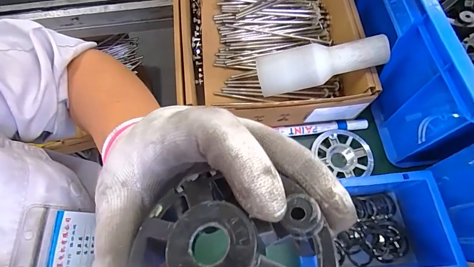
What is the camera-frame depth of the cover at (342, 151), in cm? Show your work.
Edge pixels: (311, 151), (371, 151)
Physical span across the line of sight ~ 8.2 cm
Span in pixels = 371 - 311 = 60 px
Focal length ~ 300 px
Distance from the camera = focal length * physical span / span in pixels = 300 * 8.2 / 60 = 41.0 cm
